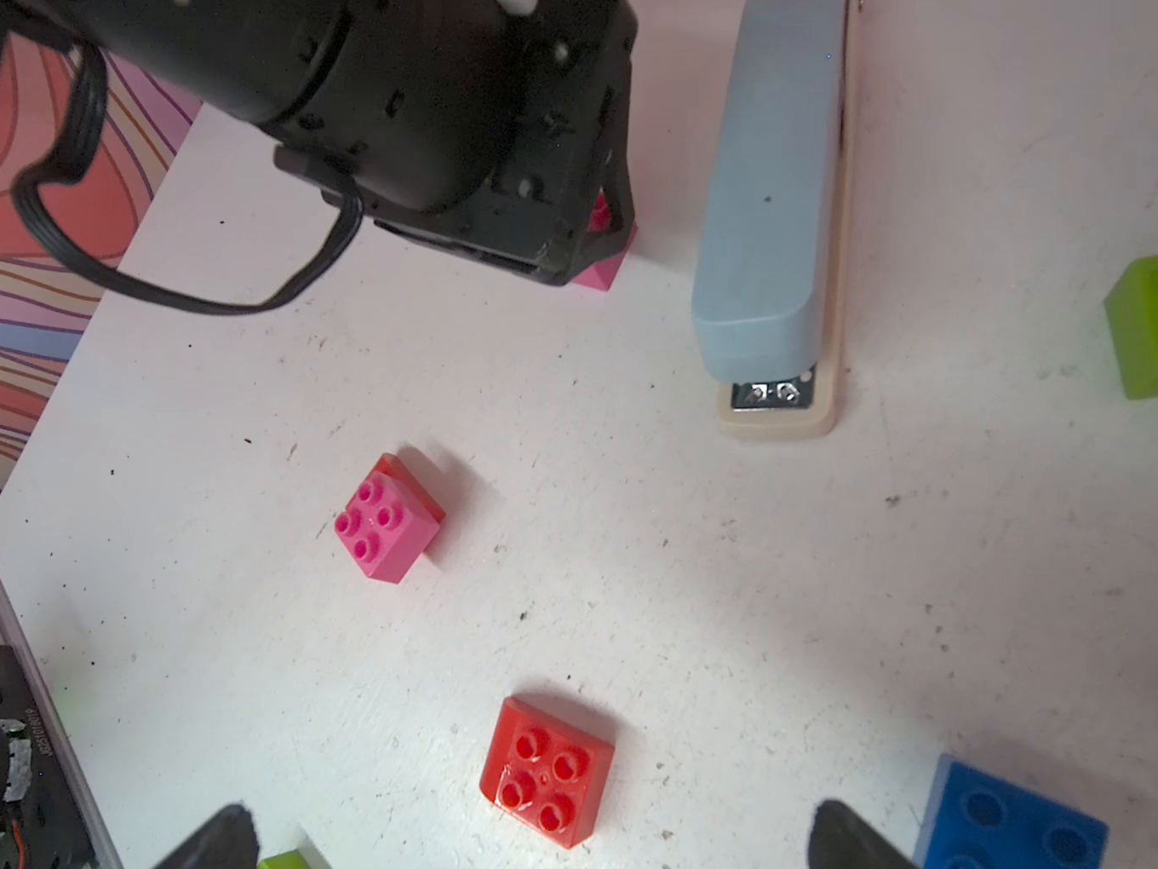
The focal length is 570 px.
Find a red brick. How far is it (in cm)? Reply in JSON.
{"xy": [547, 772], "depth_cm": 20.4}
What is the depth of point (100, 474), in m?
0.434
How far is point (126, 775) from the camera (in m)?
0.338
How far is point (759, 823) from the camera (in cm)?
18.7
